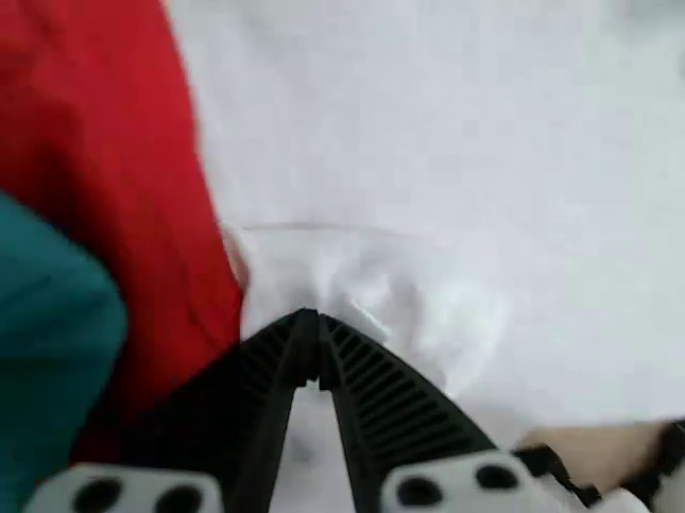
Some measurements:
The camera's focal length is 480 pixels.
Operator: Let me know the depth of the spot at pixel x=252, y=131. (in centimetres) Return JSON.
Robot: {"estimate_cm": 11.0}
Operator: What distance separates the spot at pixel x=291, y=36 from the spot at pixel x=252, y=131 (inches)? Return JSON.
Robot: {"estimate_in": 0.9}
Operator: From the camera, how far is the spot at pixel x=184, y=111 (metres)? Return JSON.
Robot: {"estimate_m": 0.107}
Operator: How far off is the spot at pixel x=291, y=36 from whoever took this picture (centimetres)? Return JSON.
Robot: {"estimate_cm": 10.2}
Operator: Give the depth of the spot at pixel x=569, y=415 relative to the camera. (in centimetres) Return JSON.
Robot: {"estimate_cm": 15.2}
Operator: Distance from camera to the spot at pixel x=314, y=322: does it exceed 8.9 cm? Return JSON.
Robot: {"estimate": true}
